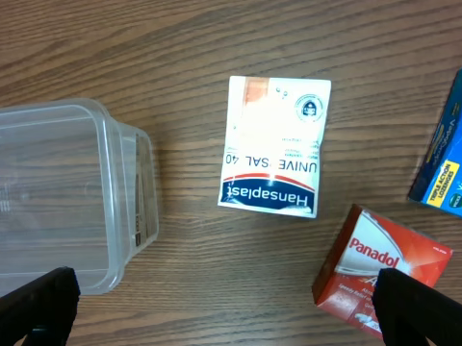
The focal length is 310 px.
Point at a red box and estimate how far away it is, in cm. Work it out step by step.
Pixel: (376, 245)
Edge pixels: (353, 325), (404, 227)
Size in the image = sqrt((404 - 353)^2 + (325 - 227)^2) = 110 px
Actual size: about 8.6 cm
Depth = focal length * actual size / size in the image = 310 * 8.6 / 110 = 24.2 cm
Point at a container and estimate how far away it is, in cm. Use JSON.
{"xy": [43, 207], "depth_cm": 32.8}
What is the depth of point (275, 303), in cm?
28.5
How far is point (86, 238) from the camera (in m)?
0.32
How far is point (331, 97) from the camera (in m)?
0.27
